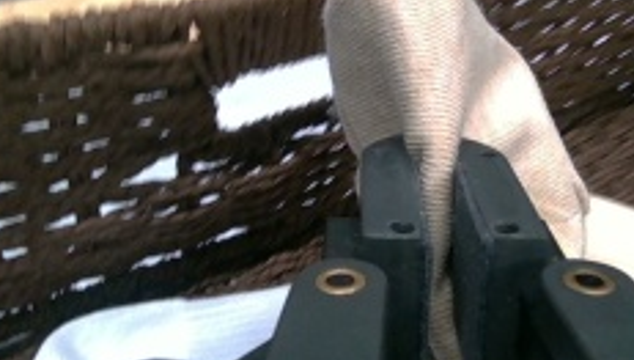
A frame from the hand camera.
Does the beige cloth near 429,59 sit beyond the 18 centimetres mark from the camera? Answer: Nope.
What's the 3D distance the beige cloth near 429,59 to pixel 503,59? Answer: Around 2.5 centimetres.
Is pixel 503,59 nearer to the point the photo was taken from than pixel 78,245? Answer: Yep.
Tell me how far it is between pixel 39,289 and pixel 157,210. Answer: Around 4.6 centimetres.
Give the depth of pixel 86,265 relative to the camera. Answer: Around 19.5 centimetres.
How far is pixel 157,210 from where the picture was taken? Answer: Around 18.9 centimetres.
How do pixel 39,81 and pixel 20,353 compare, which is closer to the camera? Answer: Pixel 39,81.
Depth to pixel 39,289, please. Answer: Around 19.5 centimetres.
